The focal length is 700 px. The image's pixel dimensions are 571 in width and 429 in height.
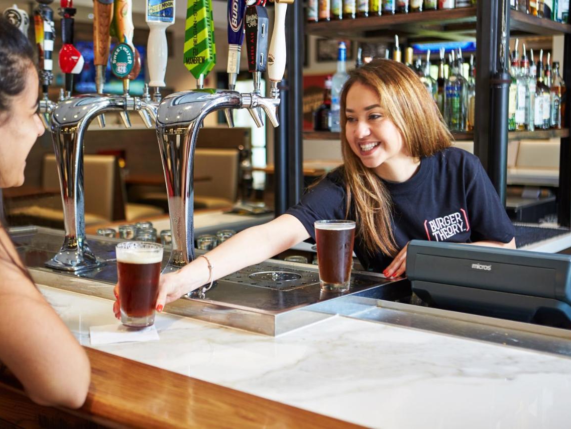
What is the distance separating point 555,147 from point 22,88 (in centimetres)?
481

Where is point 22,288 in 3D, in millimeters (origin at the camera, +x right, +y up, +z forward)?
(-318, -89, 839)

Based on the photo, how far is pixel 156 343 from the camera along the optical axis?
1.08 m

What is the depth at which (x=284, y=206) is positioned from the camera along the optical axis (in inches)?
98.6

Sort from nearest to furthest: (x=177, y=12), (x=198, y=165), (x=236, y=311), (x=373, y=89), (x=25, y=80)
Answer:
1. (x=25, y=80)
2. (x=236, y=311)
3. (x=373, y=89)
4. (x=177, y=12)
5. (x=198, y=165)

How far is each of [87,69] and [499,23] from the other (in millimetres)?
7877

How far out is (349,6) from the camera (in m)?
2.41

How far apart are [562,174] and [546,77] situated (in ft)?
1.23

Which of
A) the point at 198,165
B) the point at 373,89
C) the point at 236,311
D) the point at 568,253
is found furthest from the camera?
the point at 198,165

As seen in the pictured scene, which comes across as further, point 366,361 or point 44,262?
point 44,262

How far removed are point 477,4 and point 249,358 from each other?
1493 millimetres

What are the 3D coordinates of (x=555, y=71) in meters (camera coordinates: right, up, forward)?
(1.04, 0.55, 2.70)

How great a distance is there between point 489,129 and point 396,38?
0.46 m

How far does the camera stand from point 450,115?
94.0 inches

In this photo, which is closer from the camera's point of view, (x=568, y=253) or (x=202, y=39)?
(x=202, y=39)

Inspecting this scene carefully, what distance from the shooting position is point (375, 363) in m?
0.97

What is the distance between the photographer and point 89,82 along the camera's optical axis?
9317mm

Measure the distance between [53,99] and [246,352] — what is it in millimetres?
6962

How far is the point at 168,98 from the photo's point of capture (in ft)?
4.36

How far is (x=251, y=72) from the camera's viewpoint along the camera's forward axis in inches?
53.8

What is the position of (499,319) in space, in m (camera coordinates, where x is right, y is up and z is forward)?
(0.35, -0.17, 1.14)

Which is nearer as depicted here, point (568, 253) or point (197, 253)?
point (197, 253)

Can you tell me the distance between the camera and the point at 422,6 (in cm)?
226
